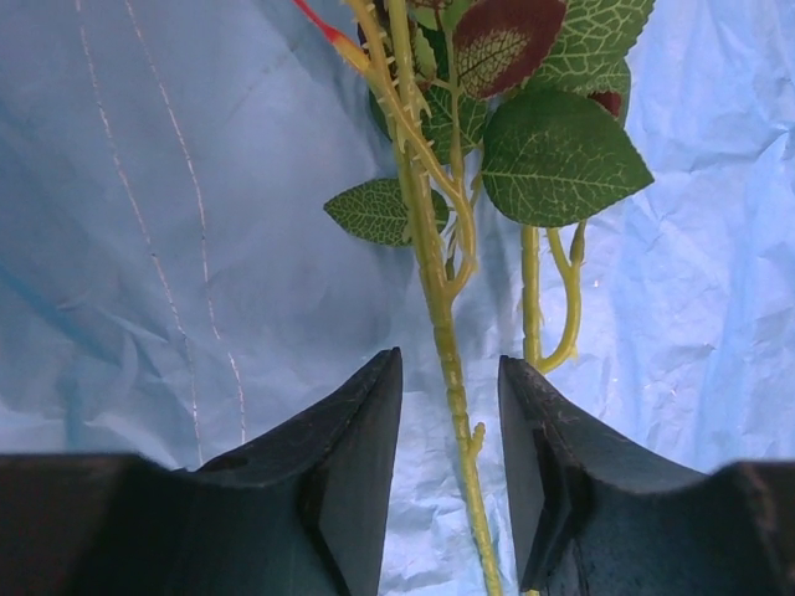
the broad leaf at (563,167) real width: 3.2 cm
